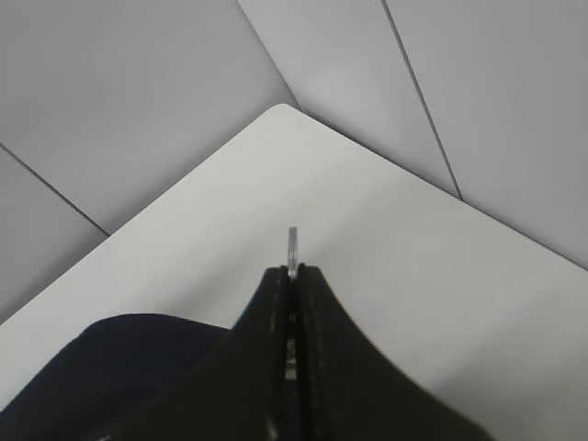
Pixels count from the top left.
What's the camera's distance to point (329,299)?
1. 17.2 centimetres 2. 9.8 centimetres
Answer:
2.
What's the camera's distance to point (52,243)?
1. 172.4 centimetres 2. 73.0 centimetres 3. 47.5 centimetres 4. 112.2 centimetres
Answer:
2.
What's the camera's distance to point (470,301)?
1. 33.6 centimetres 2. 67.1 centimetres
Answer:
1.
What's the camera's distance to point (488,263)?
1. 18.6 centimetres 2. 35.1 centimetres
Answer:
2.
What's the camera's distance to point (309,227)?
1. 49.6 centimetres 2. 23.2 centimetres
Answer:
1.
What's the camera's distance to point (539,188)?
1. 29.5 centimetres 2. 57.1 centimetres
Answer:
1.
